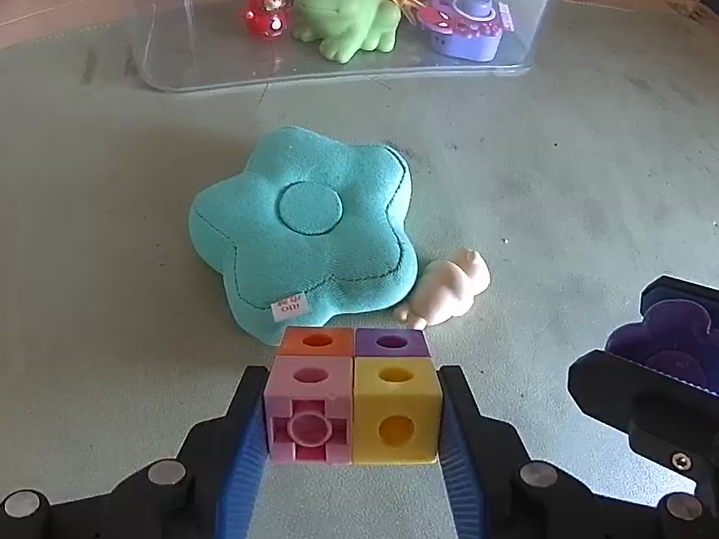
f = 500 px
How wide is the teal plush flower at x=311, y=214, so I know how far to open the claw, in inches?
2.9 in
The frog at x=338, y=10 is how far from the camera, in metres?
0.210 m
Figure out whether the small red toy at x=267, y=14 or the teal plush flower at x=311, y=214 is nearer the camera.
The teal plush flower
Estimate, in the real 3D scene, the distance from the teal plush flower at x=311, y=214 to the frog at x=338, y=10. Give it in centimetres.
11.2 cm
